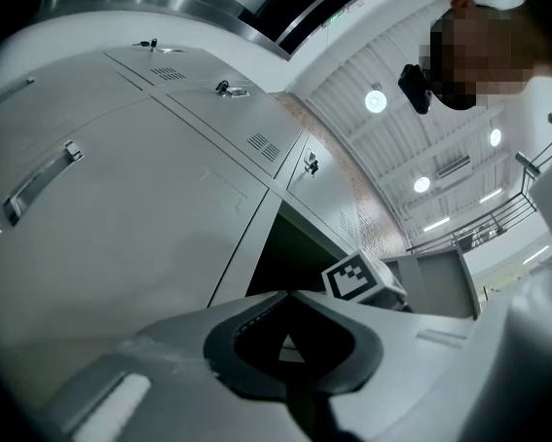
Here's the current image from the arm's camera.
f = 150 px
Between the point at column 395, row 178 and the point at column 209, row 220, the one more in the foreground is the point at column 209, row 220.
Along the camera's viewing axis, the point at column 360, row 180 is two hundred sixty-eight centimetres out.
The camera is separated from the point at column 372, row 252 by one hundred fifty-three centimetres.
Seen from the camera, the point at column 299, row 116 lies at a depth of two hundred two centimetres.
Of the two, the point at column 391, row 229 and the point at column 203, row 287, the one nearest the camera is the point at column 203, row 287.
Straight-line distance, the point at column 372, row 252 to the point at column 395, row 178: three hundred sixty centimetres.
